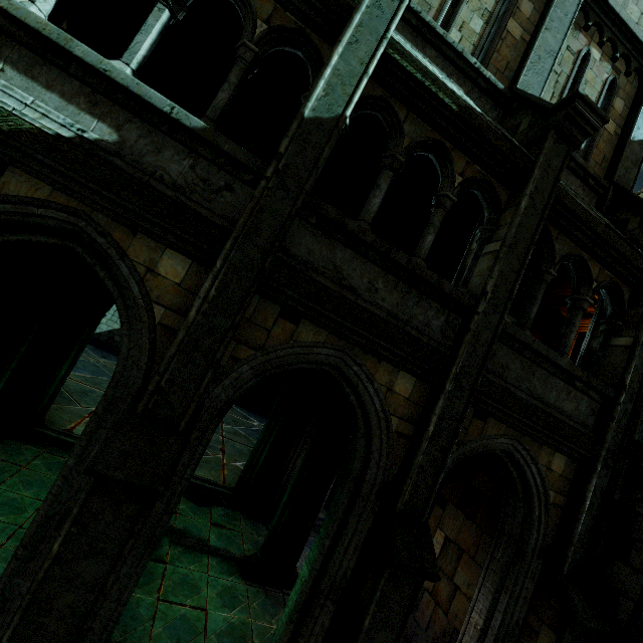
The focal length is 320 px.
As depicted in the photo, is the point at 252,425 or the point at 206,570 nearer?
the point at 206,570

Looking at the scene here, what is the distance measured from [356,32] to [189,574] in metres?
8.73

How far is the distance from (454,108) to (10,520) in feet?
30.4

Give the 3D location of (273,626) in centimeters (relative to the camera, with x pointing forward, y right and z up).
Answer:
(562, -83, -533)

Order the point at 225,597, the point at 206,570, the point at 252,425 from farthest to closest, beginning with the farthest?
the point at 252,425
the point at 206,570
the point at 225,597

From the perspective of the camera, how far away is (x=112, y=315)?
1789 centimetres

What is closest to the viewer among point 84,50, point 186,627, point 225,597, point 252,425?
point 84,50

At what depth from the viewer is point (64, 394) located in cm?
1014

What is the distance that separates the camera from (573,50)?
23.3ft

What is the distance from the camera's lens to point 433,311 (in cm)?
446

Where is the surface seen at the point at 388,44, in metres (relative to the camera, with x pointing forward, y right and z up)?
(4.09, 0.85, 3.52)

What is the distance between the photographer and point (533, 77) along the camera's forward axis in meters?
6.43

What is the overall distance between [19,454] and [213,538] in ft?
14.6

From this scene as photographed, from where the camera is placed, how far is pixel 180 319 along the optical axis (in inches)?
138

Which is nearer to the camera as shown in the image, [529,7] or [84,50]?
[84,50]

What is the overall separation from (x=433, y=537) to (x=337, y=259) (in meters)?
7.04

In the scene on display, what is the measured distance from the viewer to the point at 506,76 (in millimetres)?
6543

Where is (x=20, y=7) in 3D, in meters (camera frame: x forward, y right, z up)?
(2.93, -2.75, 2.86)

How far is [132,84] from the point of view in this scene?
3207mm

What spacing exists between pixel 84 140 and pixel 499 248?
5072 millimetres

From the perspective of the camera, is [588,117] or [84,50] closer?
[84,50]

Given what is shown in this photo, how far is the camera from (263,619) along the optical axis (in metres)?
5.68

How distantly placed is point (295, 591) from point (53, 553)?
9.75ft
